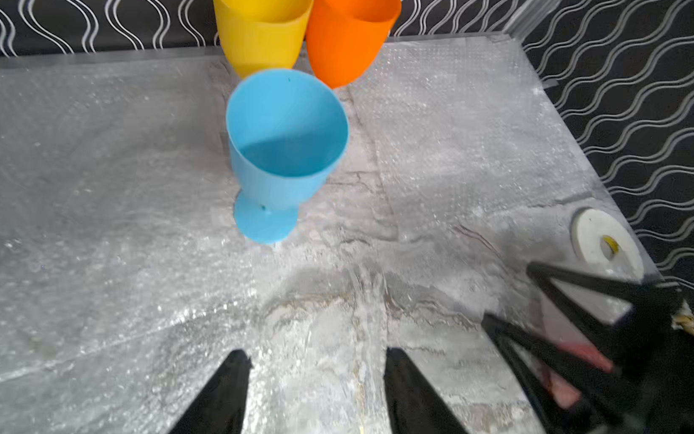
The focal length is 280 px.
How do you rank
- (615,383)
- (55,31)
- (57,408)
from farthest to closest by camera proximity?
(55,31) → (57,408) → (615,383)

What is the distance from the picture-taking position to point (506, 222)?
0.45 meters

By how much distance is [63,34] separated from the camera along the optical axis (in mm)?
302

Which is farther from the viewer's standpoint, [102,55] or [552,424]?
[102,55]

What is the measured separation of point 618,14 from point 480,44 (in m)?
0.21

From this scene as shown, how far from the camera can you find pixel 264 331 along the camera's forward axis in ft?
0.95

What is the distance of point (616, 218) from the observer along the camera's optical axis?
0.53 metres

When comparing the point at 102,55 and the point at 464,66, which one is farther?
the point at 464,66

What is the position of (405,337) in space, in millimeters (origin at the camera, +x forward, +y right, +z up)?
(337, 65, -130)

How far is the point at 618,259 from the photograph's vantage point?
1.584 ft

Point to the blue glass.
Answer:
[287, 143]

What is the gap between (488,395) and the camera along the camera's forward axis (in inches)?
13.67

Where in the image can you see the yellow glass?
(261, 20)

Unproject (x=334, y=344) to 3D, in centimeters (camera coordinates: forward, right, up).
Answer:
(31.0, -1.5, -12.9)

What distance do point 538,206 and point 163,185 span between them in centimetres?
53.6

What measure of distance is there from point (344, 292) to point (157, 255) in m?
0.20

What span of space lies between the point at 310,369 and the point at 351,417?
0.06 meters

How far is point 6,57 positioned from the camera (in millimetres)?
290

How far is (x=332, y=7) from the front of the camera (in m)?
0.23
